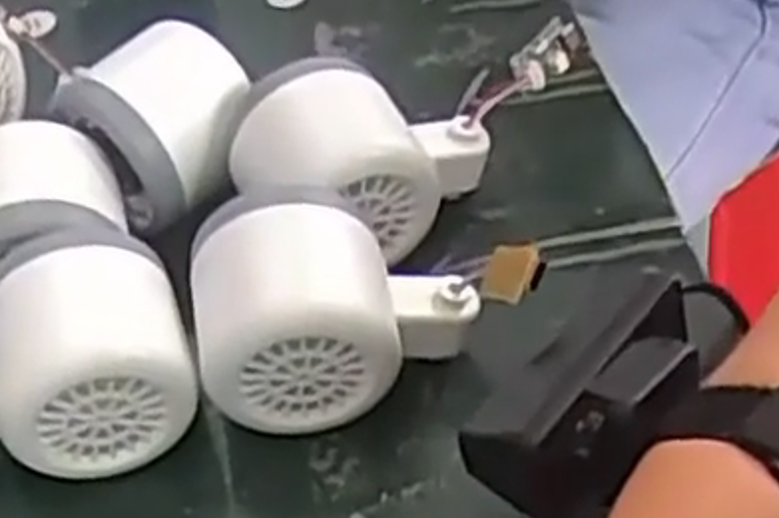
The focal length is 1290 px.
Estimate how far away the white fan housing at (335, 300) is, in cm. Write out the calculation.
Edge pixels: (190, 309), (481, 309)
Real size ≈ 8.8 cm
Size in pixels = 481 − 190 = 291 px
Distance = focal length × real size ÷ size in pixels = 1290 × 8.8 ÷ 291 = 39.0 cm
